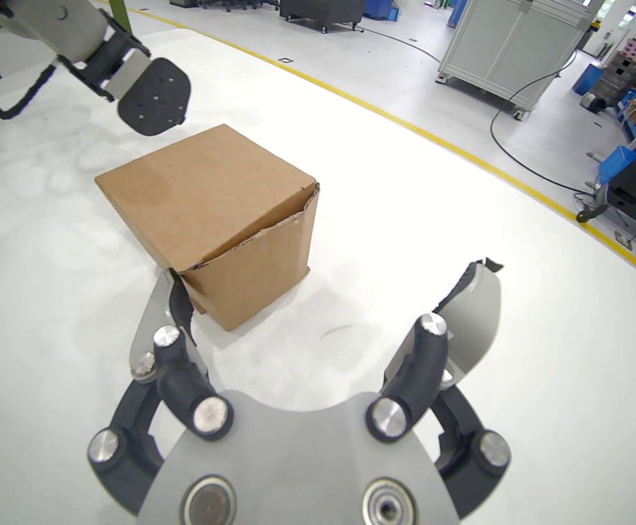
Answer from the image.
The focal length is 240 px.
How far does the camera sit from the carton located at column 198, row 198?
approx. 0.108m
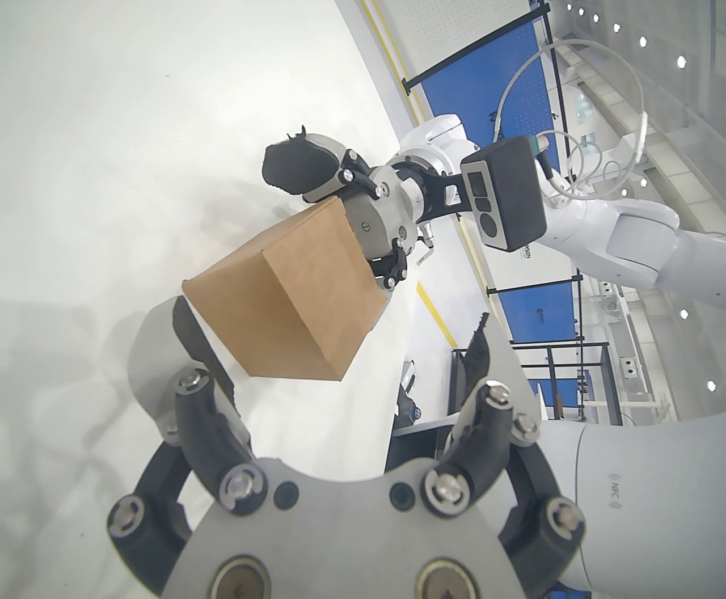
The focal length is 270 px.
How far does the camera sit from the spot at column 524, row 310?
approx. 3.981m
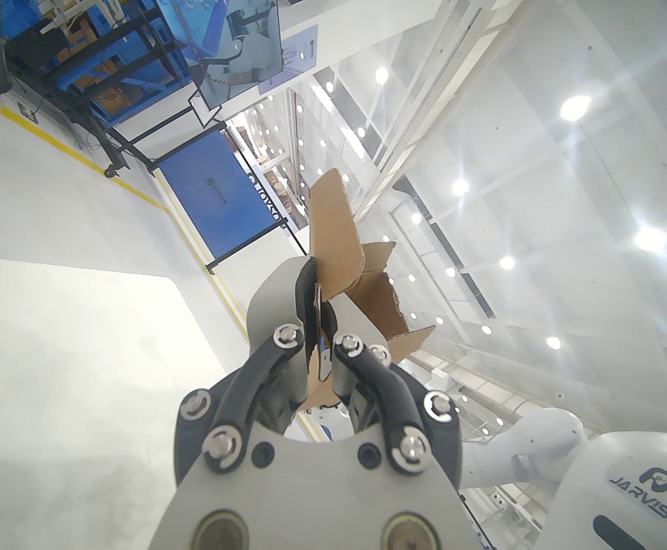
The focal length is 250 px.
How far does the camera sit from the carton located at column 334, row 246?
approx. 0.122m
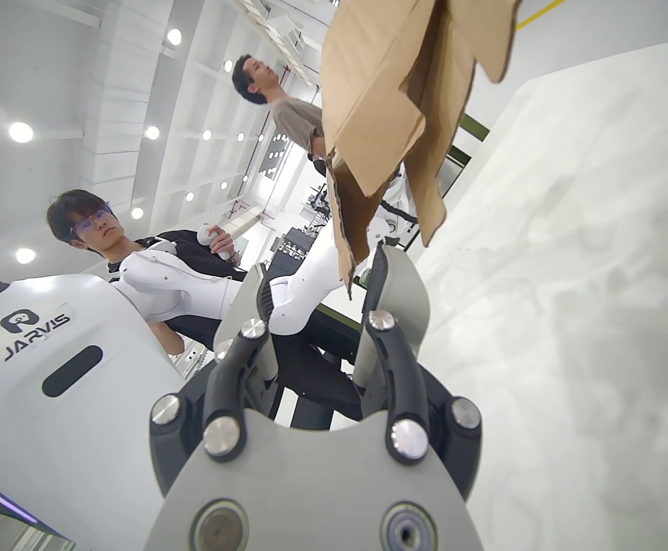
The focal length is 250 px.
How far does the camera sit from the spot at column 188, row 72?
approx. 4.002m
